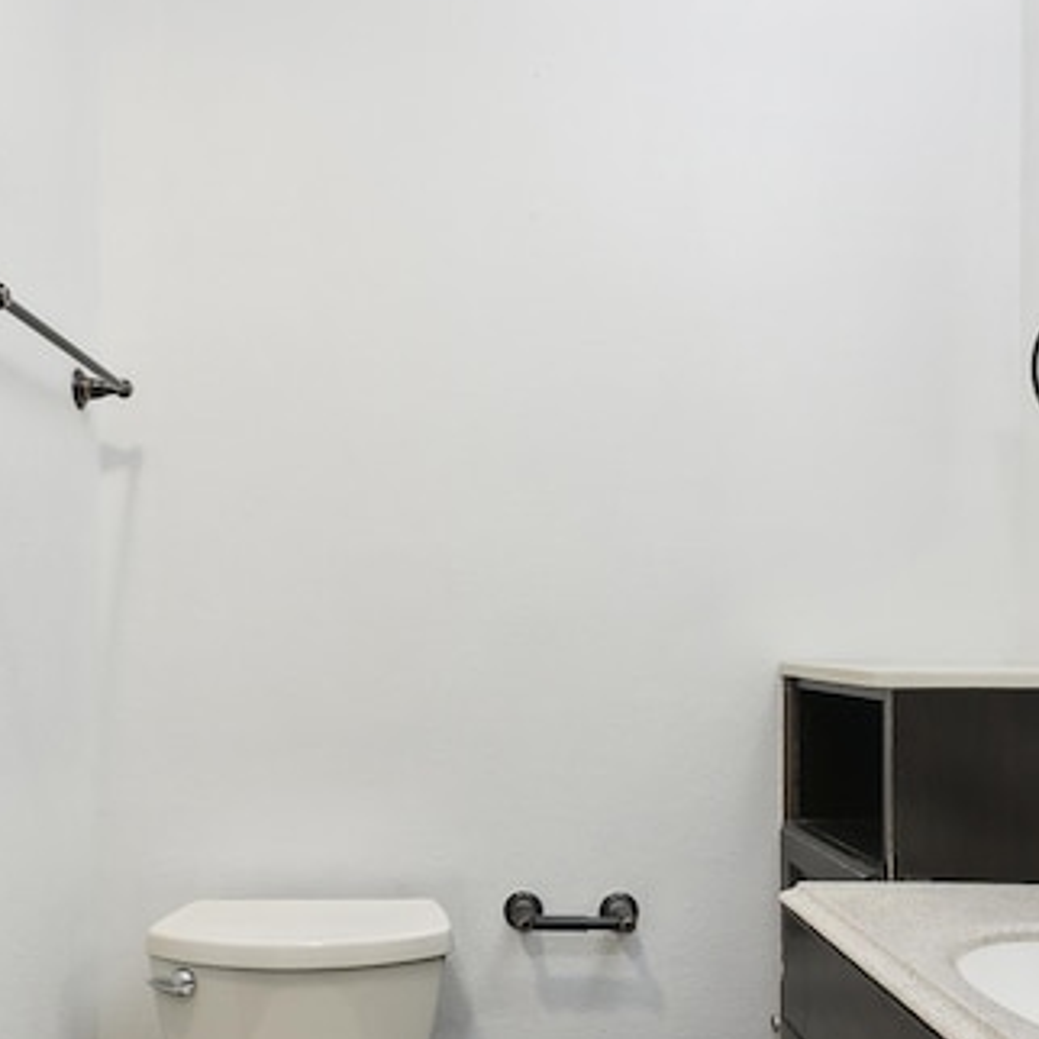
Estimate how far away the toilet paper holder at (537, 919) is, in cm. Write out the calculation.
Opposite edges: (502, 912), (639, 914)
Actual span ~ 21.2 cm
Apparent span = sqrt((639 - 502)**2 + (914 - 912)**2) = 137 px
Focal length ~ 1050 px
Distance from the camera = focal length * actual span / apparent span = 1050 * 21.2 / 137 = 162.5 cm
